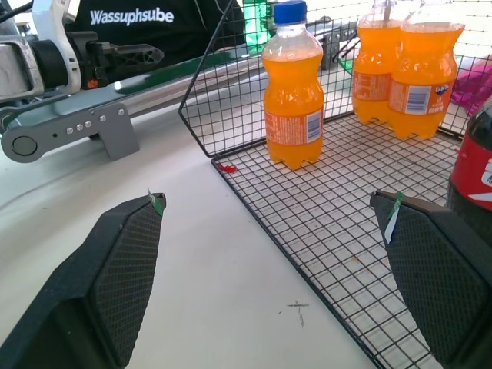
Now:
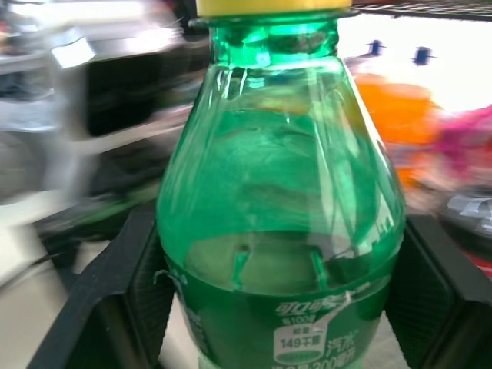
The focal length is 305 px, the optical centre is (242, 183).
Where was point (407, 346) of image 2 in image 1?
on the gripper
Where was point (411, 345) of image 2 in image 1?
on the gripper
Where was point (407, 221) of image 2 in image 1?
on the gripper
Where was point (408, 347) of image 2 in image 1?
on the gripper
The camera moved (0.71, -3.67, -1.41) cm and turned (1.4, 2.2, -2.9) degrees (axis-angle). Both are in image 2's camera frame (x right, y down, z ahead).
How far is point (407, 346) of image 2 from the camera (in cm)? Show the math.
Match in image 1: it moves with the camera, so can't triangulate
Estimated depth ≈ 6.9 cm
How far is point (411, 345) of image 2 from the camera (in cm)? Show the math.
Match in image 1: it moves with the camera, so can't triangulate
Estimated depth ≈ 6.8 cm
